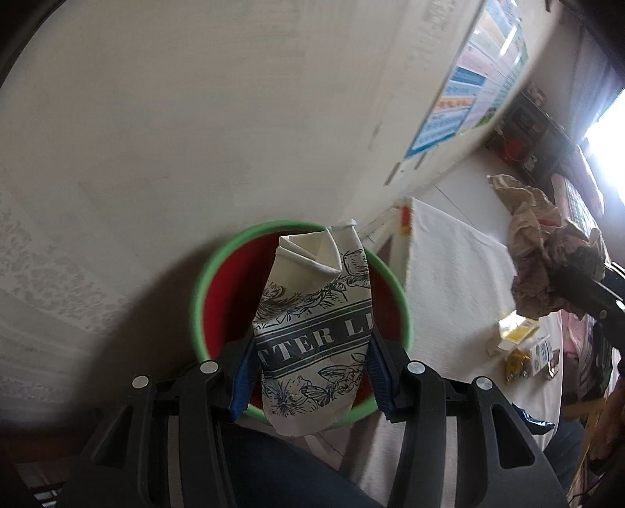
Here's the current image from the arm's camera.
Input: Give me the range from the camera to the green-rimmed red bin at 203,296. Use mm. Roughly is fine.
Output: Approx. 232 mm.
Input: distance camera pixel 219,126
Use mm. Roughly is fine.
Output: Approx. 163 mm.
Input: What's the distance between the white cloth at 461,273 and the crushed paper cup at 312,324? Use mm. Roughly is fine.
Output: Approx. 342 mm.
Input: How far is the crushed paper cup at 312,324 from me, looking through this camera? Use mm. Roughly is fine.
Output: Approx. 95 mm.
